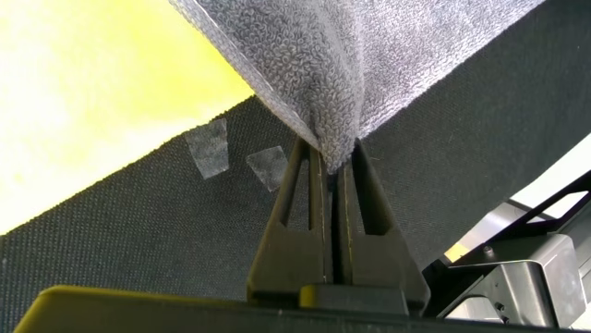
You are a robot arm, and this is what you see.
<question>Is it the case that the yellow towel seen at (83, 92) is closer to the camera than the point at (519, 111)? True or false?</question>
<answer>True</answer>
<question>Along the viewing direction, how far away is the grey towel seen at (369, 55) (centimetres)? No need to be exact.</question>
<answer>Roughly 15 cm</answer>
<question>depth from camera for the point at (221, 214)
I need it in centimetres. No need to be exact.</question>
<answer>Roughly 16 cm</answer>
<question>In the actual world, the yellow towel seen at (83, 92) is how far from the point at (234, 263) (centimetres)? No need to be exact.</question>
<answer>Roughly 11 cm</answer>
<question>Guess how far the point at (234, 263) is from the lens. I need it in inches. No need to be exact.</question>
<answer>Roughly 7 in</answer>
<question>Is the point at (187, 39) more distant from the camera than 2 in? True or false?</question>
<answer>True</answer>
